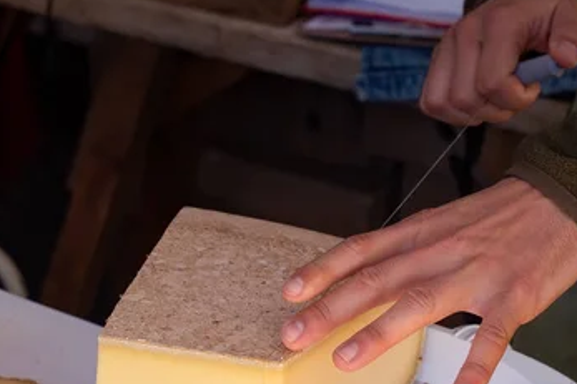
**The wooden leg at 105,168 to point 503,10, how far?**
0.89 m

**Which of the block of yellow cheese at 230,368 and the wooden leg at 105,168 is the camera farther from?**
the wooden leg

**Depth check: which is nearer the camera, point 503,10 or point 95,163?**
point 503,10

